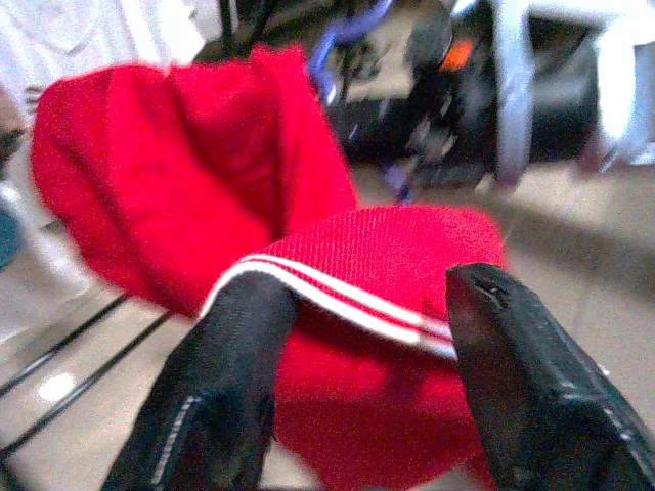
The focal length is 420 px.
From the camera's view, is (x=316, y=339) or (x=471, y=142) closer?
(x=316, y=339)

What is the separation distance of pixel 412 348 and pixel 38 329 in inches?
43.72

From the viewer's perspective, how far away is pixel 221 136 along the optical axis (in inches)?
5.70

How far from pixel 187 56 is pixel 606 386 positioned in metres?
0.775

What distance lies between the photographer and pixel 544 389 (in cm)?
6.0

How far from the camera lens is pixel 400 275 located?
10.1 centimetres

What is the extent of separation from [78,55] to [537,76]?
0.735 m

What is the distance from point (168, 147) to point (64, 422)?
92.1 centimetres

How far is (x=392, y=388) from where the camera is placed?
102 mm

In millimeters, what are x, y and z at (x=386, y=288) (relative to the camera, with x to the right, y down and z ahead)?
(13, 10, 98)

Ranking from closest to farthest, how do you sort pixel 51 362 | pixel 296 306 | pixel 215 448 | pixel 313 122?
pixel 215 448 < pixel 296 306 < pixel 313 122 < pixel 51 362

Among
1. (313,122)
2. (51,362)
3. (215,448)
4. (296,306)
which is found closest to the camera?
(215,448)

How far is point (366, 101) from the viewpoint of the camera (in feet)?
0.579

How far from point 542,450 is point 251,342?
4.8 cm

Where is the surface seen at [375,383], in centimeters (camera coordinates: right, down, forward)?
(1.1, 3.4, 10.2)

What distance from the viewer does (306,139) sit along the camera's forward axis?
13.9cm

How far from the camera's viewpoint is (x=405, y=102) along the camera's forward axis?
0.539 ft

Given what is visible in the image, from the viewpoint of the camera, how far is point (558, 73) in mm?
152

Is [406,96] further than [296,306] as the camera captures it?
Yes

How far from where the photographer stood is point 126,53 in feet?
2.199

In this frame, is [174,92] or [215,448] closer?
[215,448]

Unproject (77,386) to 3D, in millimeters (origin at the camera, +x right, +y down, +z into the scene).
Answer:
(-535, 298, 875)
